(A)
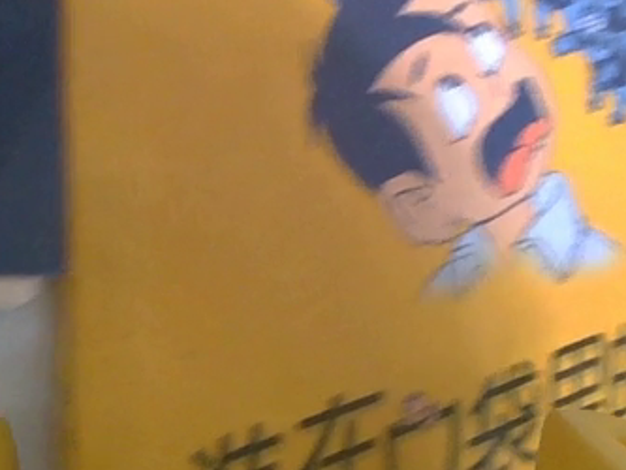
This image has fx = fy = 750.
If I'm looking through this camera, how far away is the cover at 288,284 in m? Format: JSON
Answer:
{"result_m": 0.099}
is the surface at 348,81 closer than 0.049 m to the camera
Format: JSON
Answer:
{"result": false}
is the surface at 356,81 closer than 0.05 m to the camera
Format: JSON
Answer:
{"result": false}
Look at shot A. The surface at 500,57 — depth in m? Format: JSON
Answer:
{"result_m": 0.118}
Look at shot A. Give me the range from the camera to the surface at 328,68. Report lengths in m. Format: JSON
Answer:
{"result_m": 0.103}
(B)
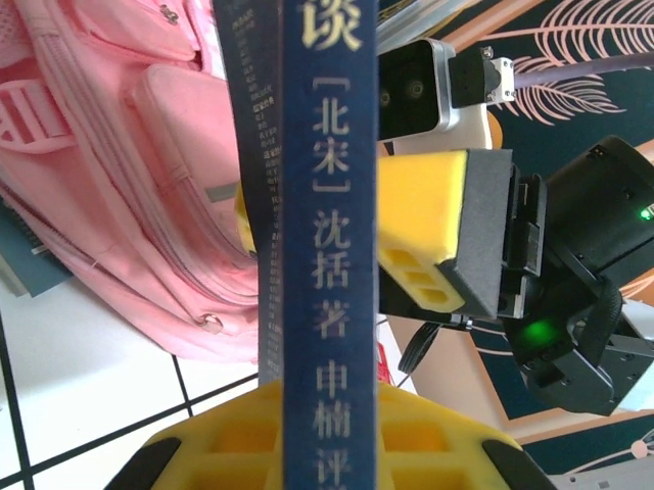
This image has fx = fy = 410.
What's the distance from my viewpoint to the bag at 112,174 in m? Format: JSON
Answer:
{"result_m": 0.207}
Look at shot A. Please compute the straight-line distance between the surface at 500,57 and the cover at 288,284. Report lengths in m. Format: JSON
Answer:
{"result_m": 0.052}
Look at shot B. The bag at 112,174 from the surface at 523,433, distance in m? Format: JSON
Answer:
{"result_m": 0.754}
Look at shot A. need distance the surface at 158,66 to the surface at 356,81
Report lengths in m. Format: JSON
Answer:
{"result_m": 0.029}
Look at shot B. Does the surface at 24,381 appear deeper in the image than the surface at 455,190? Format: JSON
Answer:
{"result": true}
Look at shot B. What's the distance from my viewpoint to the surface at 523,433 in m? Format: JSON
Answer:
{"result_m": 0.691}
